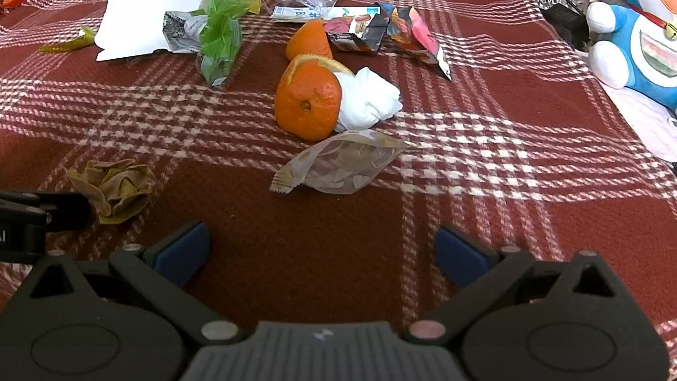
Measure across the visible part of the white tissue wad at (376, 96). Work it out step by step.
Actual span ≈ 3.3 cm
Edge pixels: (341, 101), (399, 94)
Apparent span = √((399 - 341)² + (101 - 94)²) = 58 px
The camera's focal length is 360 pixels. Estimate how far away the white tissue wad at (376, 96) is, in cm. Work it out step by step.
Depth = focal length · actual span / apparent span = 360 · 3.3 / 58 = 20.5 cm
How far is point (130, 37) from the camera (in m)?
0.28
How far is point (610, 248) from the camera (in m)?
0.14
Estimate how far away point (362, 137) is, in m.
0.18
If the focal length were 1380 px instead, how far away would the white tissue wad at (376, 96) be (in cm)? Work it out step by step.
Depth = focal length · actual span / apparent span = 1380 · 3.3 / 58 = 78.5 cm
